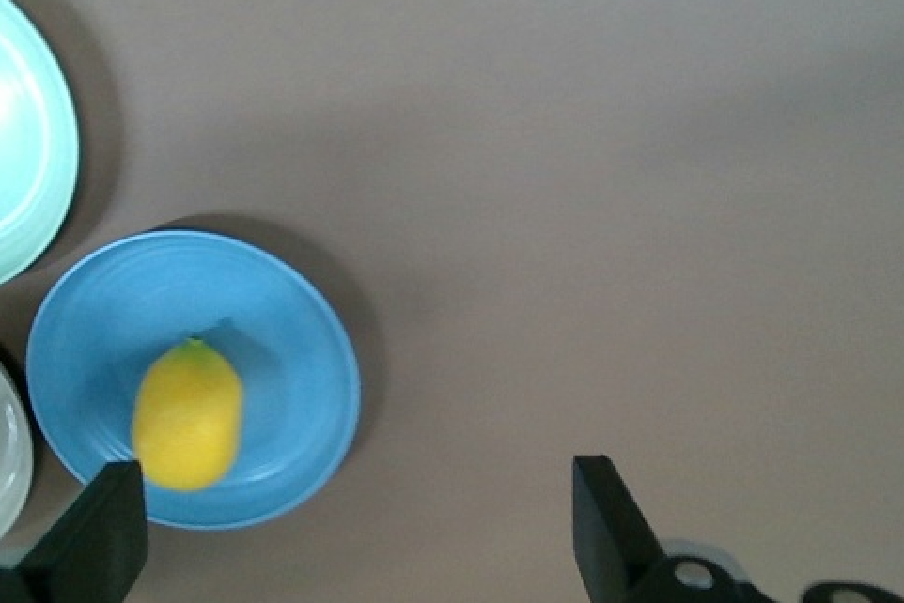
<question>Does the lemon stay within the width that fits between gripper fingers opened to 3.5 centimetres?
A: No
B: Yes</question>
<answer>A</answer>
<question>To place the lemon at the horizontal centre of the image, should we move it left or right?
A: right
B: left</question>
<answer>A</answer>
